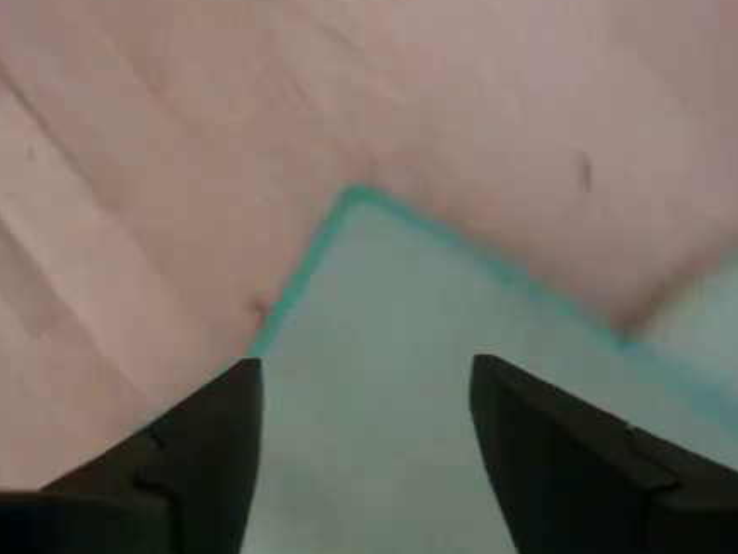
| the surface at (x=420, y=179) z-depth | 0.206 m |
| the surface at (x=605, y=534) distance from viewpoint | 0.067 m |
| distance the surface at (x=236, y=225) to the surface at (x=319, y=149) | 0.045 m |
